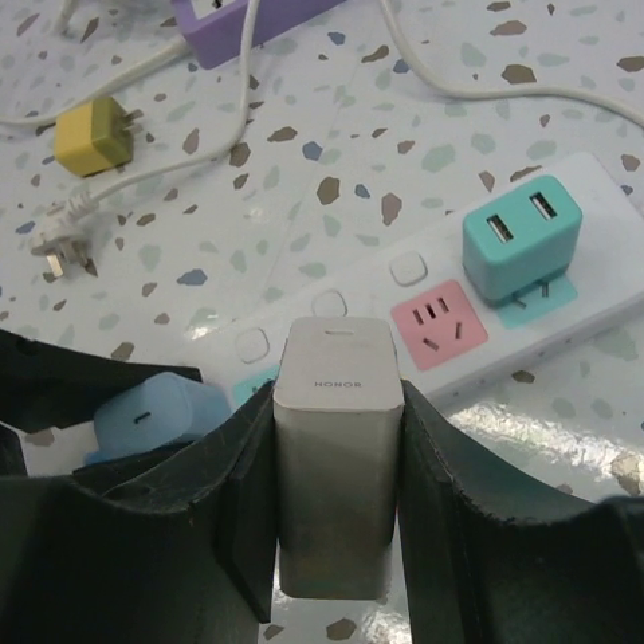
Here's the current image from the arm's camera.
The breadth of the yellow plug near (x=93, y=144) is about 5.4 cm.
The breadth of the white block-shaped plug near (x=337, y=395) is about 2.6 cm.
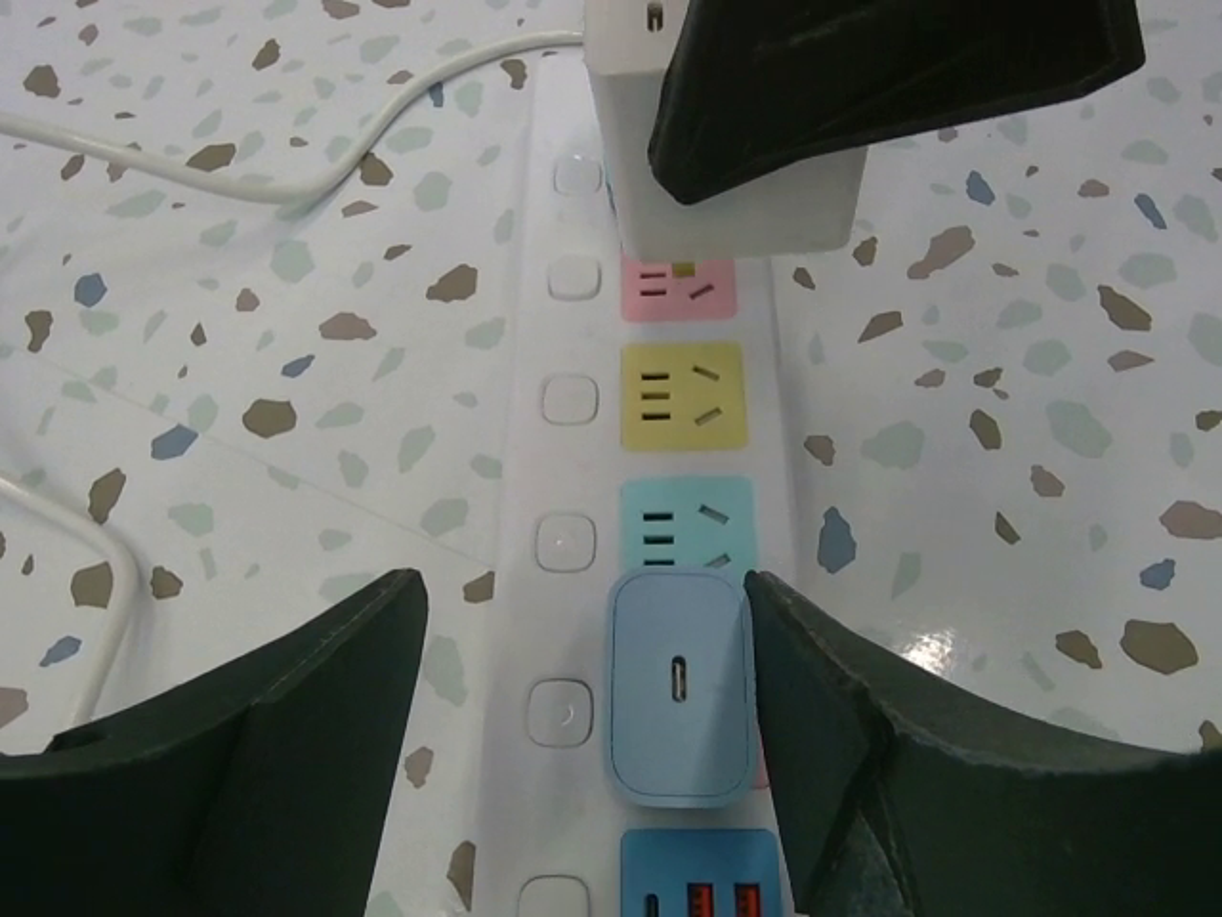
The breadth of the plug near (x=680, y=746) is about 2.6 cm.
